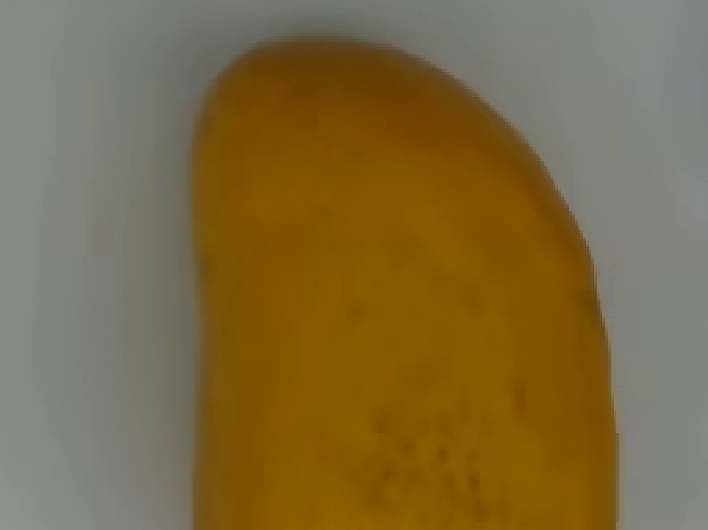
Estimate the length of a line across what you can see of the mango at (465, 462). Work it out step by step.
True span ≈ 6.0 cm
Endpoints: (194, 465), (614, 461)
Span in pixels = √((614 − 194)² + (465 − 461)²) = 420 px
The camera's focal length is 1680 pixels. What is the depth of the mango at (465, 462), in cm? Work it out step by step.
Depth = focal length × true span / span in pixels = 1680 × 6.0 / 420 = 24.0 cm
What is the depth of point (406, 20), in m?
0.27
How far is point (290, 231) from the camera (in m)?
0.23
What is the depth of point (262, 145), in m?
0.23
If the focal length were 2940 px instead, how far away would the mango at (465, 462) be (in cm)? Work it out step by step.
Depth = focal length × true span / span in pixels = 2940 × 6.0 / 420 = 42.0 cm
